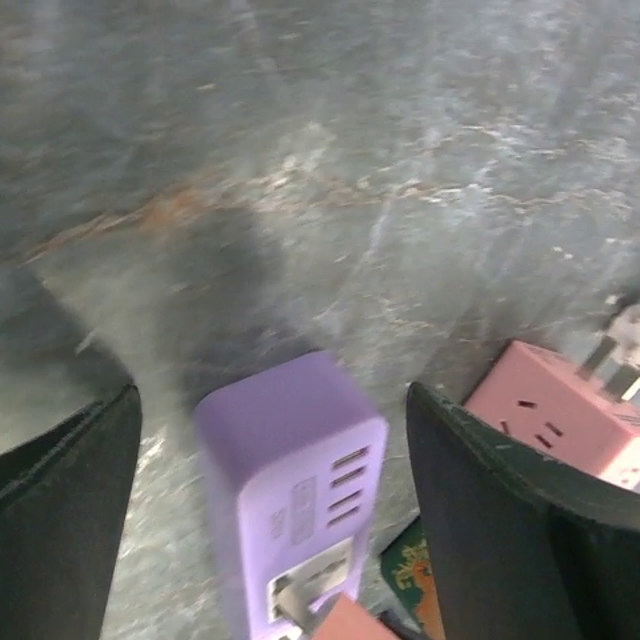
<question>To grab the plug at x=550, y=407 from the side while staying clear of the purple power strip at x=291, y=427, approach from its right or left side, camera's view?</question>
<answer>right</answer>
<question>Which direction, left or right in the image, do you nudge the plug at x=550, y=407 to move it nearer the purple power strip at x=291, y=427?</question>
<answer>left</answer>
